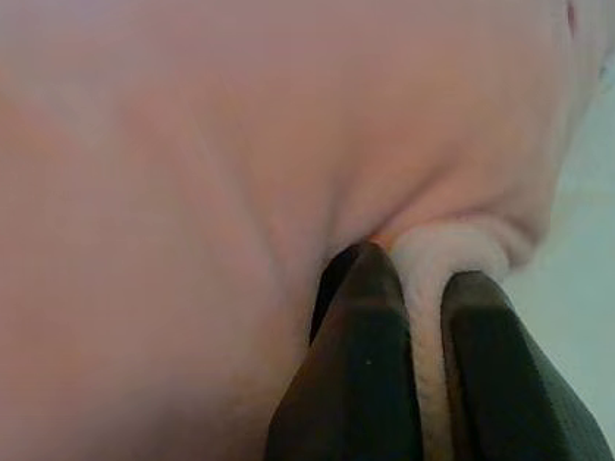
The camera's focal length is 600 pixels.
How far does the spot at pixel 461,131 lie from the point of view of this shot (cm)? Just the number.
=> 10.2
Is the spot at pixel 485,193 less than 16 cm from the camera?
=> Yes
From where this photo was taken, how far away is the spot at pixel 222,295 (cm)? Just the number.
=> 8.1
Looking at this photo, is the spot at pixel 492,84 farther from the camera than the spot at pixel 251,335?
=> Yes
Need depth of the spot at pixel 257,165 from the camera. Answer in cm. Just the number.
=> 9.1
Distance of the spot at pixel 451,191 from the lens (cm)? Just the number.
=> 10.0
